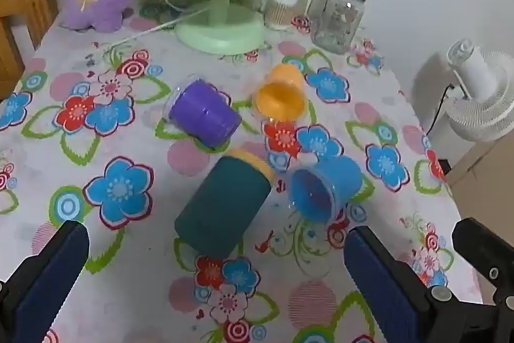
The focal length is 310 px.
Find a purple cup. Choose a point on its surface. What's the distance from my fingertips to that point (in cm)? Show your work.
Where the fingertips would meet: pixel (213, 214), depth ≈ 13.1 cm
Purple cup: pixel (198, 109), depth ≈ 36.4 cm
Ahead = object depth - fingertip depth = 36.4 - 13.1 = 23.3 cm
Right of the fingertips ≈ -1.8 cm
Down from the fingertips ≈ -6.4 cm
Total distance = sqrt(ahead^2 + right^2 + down^2) = sqrt(23.3^2 + (-1.8)^2 + (-6.4)^2) = 24.2 cm
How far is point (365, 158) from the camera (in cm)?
40.8
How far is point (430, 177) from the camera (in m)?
0.397
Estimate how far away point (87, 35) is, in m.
0.536
